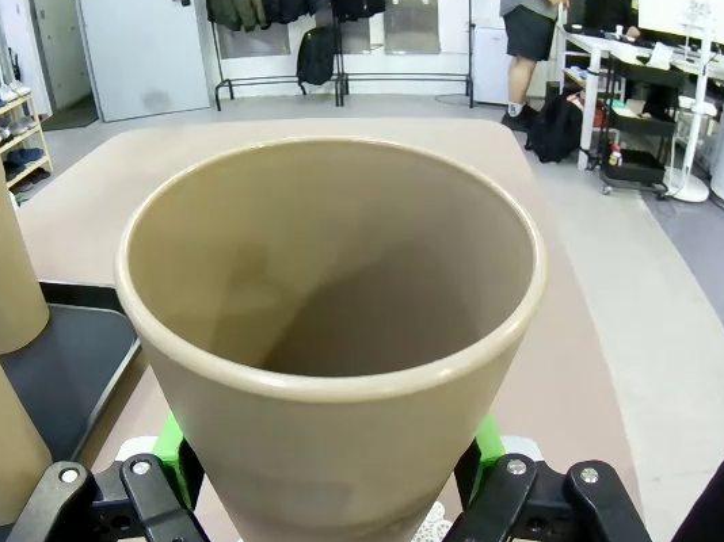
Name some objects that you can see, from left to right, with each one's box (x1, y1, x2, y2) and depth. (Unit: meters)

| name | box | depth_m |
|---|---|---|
| black backpack | [297, 27, 336, 85] | 3.487 |
| black backpack | [525, 95, 583, 164] | 2.482 |
| black utility cart | [591, 56, 686, 199] | 2.240 |
| black tray | [602, 149, 666, 187] | 2.113 |

